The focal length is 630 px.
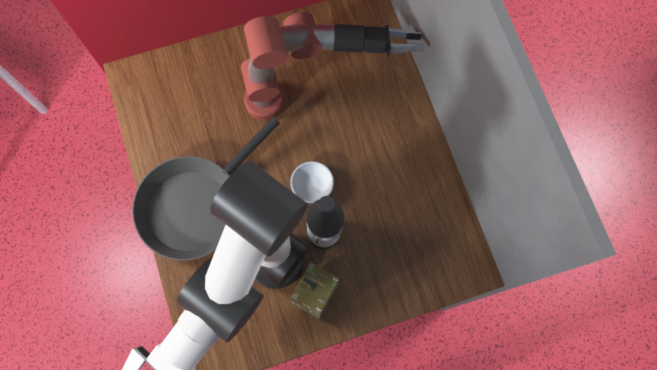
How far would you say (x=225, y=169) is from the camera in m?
1.438

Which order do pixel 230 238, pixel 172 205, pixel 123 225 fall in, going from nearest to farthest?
pixel 230 238 < pixel 172 205 < pixel 123 225

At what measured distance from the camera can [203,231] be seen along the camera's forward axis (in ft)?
4.729

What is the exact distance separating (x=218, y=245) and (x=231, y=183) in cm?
13.2

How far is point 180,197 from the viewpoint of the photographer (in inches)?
57.49

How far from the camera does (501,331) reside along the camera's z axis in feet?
7.030

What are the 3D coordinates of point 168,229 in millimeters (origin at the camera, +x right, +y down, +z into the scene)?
(-367, 102, 1441)

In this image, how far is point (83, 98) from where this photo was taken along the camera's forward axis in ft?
7.624

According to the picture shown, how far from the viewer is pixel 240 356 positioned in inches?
54.19

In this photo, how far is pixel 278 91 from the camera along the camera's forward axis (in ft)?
4.561

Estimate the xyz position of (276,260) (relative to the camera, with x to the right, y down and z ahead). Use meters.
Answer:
(-0.099, 0.143, 1.202)

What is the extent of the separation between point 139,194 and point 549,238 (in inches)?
34.63

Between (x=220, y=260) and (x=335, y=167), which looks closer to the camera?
(x=220, y=260)

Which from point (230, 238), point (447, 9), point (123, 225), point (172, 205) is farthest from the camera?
point (123, 225)

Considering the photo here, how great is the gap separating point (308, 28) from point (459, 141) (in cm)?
42.2

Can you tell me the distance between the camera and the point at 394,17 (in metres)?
1.598

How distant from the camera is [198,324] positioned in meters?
1.049

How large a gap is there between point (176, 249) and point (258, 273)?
20.1 cm

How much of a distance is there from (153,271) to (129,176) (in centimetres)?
35.5

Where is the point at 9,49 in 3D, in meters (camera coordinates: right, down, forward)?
(-1.201, -0.509, 2.367)

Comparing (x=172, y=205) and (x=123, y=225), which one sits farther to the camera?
(x=123, y=225)

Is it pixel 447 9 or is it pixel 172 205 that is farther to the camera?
pixel 172 205

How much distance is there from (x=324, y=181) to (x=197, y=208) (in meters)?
0.300
